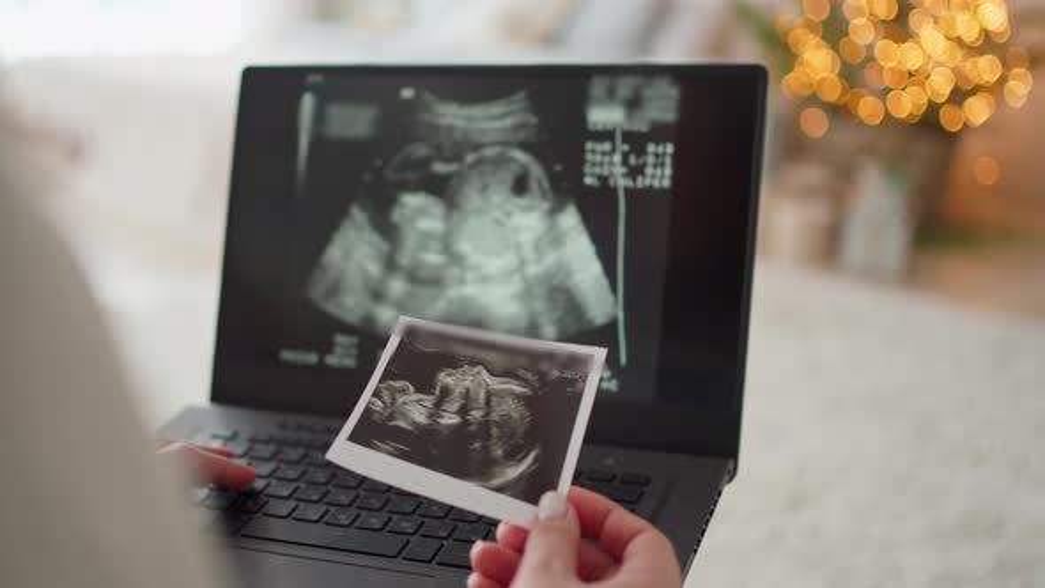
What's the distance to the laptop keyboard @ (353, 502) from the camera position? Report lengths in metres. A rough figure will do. 1.03 metres
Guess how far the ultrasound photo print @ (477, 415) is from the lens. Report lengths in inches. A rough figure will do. 36 inches
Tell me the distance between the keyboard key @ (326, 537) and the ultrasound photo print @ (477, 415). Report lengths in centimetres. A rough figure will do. 15 centimetres
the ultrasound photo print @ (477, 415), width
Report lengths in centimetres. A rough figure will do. 10 centimetres
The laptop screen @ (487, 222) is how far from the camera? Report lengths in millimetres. 1148 millimetres
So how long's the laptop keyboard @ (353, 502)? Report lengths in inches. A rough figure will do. 11 inches
